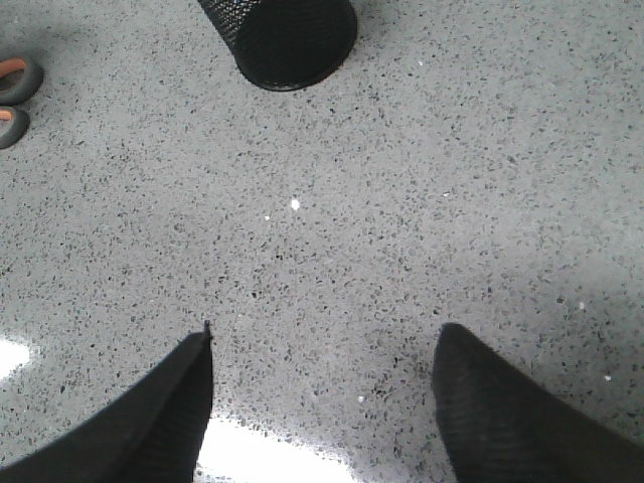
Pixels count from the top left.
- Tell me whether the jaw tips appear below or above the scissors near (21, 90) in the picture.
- The jaw tips appear below the scissors near (21, 90) in the picture.
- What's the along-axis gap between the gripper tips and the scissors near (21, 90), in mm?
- Still 283 mm.
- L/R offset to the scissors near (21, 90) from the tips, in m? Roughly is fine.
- 0.22 m to the left or so.
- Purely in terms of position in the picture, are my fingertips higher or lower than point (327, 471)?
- The fingertips are higher in the picture.
